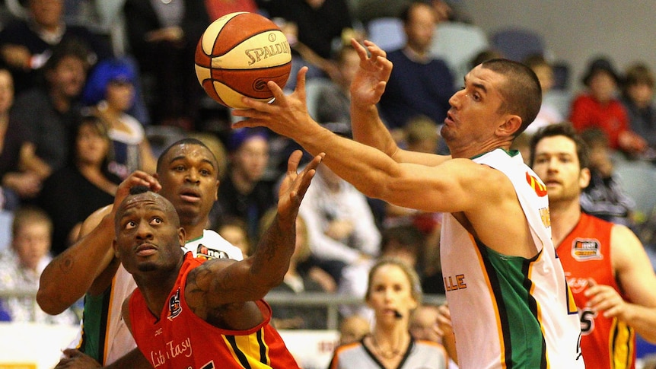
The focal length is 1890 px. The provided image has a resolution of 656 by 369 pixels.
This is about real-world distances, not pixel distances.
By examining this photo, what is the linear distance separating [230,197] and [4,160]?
255 cm

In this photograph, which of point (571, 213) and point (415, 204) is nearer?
point (415, 204)

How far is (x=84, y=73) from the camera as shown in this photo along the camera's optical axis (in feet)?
60.3

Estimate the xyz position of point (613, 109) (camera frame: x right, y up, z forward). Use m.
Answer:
(3.80, 1.00, 25.09)

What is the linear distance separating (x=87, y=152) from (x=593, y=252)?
6.84 m

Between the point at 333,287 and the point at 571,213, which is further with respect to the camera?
the point at 333,287

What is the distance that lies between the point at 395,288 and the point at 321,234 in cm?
487

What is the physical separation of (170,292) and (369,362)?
4754mm

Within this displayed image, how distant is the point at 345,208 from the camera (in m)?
18.9

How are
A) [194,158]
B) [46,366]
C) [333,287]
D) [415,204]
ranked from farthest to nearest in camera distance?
[333,287], [46,366], [194,158], [415,204]

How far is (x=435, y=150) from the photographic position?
66.2 ft

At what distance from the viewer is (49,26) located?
19.4m

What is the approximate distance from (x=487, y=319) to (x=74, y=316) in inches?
275

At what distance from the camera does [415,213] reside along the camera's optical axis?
64.2ft

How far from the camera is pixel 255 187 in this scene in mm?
19031

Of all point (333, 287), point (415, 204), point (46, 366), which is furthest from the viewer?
point (333, 287)

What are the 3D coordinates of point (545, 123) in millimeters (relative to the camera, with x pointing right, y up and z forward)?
(2404, 674, 20891)

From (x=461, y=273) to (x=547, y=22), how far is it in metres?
21.5

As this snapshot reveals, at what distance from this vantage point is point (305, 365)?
14766 mm

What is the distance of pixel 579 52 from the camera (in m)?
29.2

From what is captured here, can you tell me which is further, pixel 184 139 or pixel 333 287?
pixel 333 287

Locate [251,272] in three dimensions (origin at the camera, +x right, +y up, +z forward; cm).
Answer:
(-30, -35, 747)

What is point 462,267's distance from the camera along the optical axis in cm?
841
